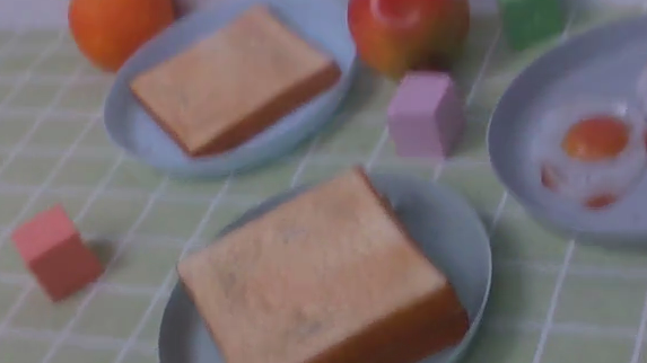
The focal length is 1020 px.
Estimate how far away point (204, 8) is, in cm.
78.4
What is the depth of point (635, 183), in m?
0.56
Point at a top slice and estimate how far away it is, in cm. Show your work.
Pixel: (248, 72)
Edge pixels: (161, 126), (305, 39)
Size in the image = sqrt((305 - 161)^2 + (126 - 39)^2) = 168 px
Real size ≈ 11.7 cm
Depth = focal length * real size / size in the image = 1020 * 11.7 / 168 = 71.0 cm
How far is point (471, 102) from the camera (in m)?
0.66
